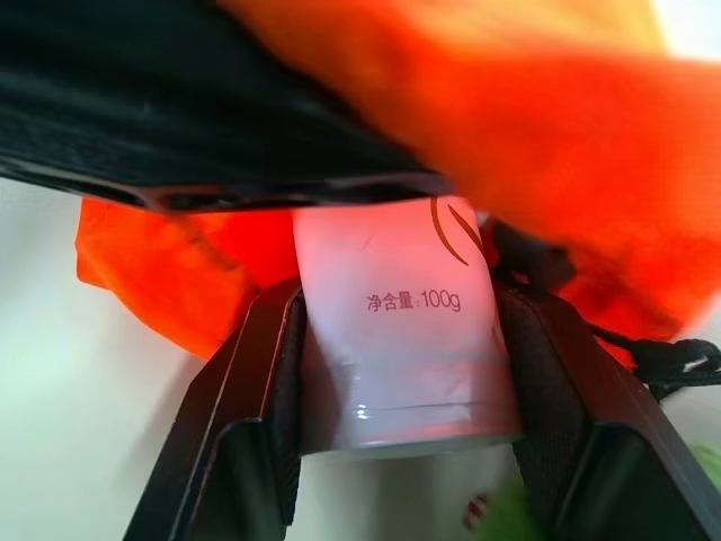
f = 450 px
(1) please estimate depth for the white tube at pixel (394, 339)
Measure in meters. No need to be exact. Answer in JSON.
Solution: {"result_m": 0.07}
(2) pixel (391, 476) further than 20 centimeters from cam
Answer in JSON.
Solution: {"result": false}
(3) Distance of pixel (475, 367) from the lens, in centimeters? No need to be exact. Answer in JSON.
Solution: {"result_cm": 7}
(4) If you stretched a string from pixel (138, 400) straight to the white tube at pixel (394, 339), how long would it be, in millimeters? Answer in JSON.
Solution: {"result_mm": 65}
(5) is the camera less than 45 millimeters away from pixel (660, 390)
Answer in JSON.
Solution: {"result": false}
